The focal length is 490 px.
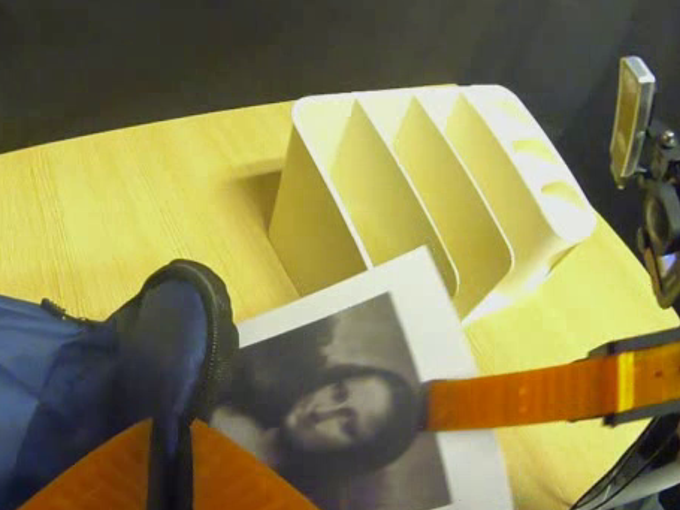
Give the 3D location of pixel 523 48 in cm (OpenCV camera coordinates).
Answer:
(38.1, -40.6, 78.0)

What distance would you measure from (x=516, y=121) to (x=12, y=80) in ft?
2.19

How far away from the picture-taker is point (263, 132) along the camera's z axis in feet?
2.37

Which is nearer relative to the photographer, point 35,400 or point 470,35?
point 35,400

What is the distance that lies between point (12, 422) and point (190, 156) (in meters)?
0.48

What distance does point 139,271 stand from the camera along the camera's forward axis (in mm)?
509

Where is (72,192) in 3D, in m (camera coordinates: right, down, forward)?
(-0.342, -0.093, 0.542)

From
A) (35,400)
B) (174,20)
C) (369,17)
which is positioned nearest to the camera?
(35,400)

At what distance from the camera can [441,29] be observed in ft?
2.27

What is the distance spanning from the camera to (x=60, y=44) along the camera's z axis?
0.43m

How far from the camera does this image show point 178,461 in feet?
0.37

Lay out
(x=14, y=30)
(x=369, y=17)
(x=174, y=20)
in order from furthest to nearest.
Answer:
1. (x=369, y=17)
2. (x=174, y=20)
3. (x=14, y=30)

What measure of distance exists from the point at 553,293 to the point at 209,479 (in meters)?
0.69

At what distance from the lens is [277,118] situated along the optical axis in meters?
0.76

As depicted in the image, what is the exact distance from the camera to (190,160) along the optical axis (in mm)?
640

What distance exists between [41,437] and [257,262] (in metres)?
0.34

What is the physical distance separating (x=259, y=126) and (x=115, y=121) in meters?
0.23

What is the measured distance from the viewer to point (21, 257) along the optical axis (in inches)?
18.24

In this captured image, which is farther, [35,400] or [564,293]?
[564,293]

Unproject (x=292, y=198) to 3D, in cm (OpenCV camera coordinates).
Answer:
(-5.1, -6.9, 51.2)

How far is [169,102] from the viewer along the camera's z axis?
0.64 metres

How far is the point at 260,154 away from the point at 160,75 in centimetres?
19.7

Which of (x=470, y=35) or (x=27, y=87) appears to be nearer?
(x=27, y=87)
